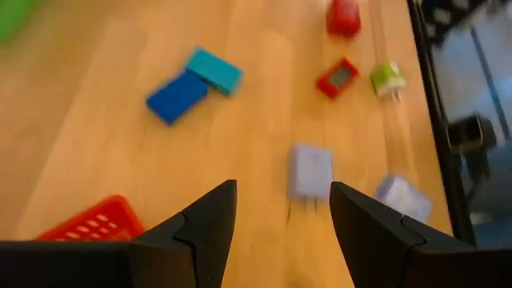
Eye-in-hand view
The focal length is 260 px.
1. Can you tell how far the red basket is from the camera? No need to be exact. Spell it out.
eight inches
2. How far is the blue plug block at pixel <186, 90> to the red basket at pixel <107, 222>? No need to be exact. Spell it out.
six inches
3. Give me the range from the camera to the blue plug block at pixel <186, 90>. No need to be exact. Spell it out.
eleven inches
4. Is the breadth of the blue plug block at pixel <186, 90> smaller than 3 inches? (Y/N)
Y
